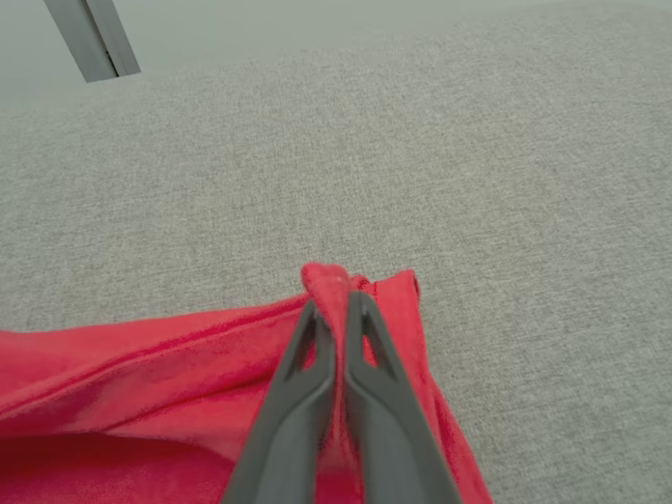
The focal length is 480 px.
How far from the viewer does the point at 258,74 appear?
0.318m

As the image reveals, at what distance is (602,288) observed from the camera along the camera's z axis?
0.178 m

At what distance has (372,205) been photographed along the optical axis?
21.3 cm

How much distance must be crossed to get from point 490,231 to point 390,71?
14.9 cm

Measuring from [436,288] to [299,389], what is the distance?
11.4cm

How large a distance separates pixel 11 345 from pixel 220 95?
19.7 cm

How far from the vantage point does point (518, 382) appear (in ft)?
0.509

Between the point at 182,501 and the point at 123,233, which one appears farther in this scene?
the point at 123,233

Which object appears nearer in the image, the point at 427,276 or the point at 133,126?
the point at 427,276

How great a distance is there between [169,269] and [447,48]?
0.237 metres

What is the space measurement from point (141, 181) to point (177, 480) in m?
0.155

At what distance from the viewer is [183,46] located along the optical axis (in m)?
0.618

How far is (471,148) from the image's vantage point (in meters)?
0.237

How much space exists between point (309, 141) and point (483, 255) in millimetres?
110

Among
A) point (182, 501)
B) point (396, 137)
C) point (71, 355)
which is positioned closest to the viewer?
point (182, 501)

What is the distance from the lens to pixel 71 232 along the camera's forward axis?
0.702 ft

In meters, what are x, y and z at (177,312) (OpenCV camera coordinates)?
(-0.060, 0.023, 0.179)

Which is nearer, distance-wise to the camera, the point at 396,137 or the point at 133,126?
the point at 396,137

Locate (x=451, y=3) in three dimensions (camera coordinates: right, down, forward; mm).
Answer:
(148, -320, 628)

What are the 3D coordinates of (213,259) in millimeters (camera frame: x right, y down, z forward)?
(-51, 3, 196)

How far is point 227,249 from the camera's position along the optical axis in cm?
19.9

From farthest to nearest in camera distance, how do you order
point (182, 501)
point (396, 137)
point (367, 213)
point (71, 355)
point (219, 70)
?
point (219, 70)
point (396, 137)
point (367, 213)
point (71, 355)
point (182, 501)

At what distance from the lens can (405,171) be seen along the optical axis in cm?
22.7
